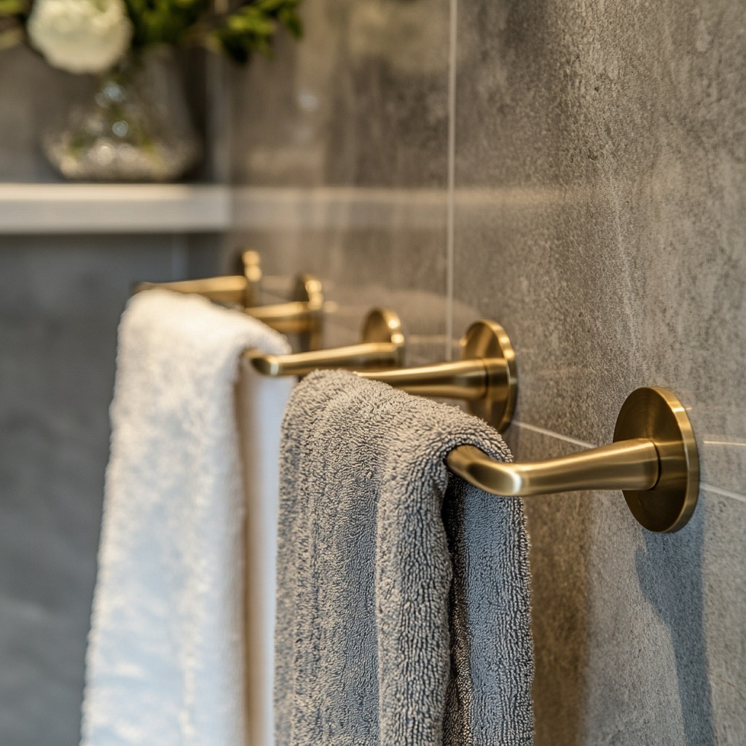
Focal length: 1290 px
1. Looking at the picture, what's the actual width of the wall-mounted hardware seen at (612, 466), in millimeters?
about 53 mm
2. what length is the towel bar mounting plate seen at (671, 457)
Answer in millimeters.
about 58 mm
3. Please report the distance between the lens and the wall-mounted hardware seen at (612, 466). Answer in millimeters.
about 510 mm
